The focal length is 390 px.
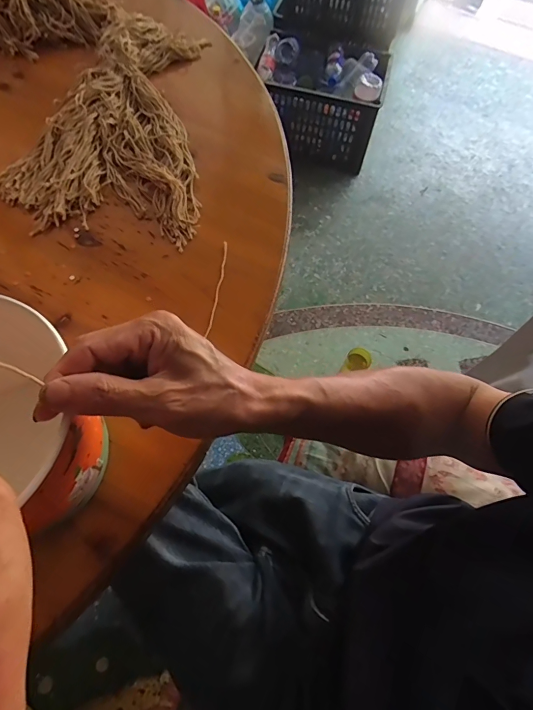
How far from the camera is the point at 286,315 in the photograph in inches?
50.84

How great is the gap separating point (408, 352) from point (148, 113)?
3.327 feet

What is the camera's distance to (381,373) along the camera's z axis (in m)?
0.347

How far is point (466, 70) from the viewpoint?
6.159 ft

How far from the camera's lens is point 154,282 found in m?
0.423

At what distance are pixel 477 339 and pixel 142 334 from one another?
1.305m

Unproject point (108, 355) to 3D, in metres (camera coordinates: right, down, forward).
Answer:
(-0.092, 0.000, 0.225)

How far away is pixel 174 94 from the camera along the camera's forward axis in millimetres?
549

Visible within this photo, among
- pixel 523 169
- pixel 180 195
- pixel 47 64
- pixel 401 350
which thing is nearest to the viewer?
pixel 180 195

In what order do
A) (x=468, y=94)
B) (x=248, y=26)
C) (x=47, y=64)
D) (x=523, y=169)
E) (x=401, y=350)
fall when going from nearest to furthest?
(x=47, y=64), (x=401, y=350), (x=248, y=26), (x=523, y=169), (x=468, y=94)

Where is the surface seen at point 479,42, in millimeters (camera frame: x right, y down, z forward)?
(1058, -1554, 1890)

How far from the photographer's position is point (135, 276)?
42.3 centimetres

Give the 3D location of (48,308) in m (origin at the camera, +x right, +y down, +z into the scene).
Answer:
(-0.226, -0.048, 0.400)

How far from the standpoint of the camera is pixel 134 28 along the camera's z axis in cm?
56.9

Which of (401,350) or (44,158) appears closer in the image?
(44,158)

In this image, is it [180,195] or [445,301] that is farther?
[445,301]

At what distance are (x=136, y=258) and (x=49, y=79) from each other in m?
0.345

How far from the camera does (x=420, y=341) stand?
1276 millimetres

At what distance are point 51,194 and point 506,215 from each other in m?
1.639

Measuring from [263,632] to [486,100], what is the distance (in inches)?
88.08

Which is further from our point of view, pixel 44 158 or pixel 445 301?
pixel 445 301

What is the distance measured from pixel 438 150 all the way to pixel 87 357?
6.191ft

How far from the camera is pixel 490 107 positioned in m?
1.746
